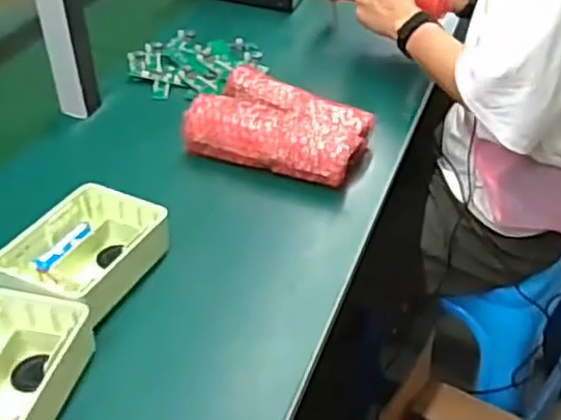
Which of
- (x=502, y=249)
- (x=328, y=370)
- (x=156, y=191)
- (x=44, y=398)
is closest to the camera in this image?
(x=44, y=398)

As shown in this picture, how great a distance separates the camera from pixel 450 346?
1.644m

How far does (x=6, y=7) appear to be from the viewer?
1.278 metres

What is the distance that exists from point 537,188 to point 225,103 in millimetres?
443

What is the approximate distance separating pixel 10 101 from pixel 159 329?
2.145ft

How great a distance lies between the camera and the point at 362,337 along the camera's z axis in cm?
130.6

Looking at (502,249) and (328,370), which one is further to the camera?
(328,370)

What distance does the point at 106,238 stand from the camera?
75.5 centimetres

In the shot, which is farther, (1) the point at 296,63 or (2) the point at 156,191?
(1) the point at 296,63

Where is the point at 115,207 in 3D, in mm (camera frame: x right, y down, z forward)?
(-173, -4, 778)

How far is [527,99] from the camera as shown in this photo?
81.4cm

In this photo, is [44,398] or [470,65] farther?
[470,65]

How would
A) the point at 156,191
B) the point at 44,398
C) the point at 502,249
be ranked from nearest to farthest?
1. the point at 44,398
2. the point at 156,191
3. the point at 502,249

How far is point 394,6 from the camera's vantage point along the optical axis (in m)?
1.012

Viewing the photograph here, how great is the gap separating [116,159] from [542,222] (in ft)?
1.915

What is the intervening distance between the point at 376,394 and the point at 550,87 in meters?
0.711

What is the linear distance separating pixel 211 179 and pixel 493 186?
0.411m

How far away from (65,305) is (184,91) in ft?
1.444

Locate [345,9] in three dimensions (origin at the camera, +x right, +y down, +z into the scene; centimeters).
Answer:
(11.5, -34.7, 120.1)

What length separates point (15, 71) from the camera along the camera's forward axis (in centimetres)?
120.7

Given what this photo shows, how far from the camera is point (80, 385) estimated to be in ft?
2.215

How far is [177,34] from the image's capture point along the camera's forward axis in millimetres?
1132

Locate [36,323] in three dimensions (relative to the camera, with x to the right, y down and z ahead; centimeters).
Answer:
(-21.7, 10.0, 67.3)
